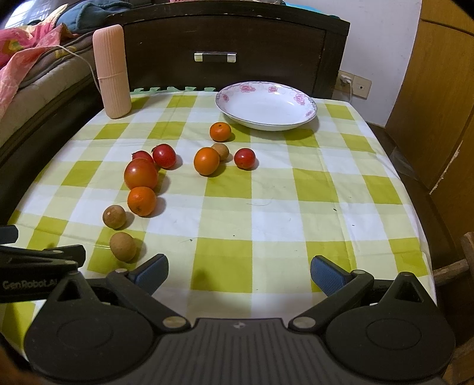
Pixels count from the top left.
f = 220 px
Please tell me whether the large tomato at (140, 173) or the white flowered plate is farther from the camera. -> white flowered plate
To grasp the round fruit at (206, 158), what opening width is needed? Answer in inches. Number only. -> 1.3
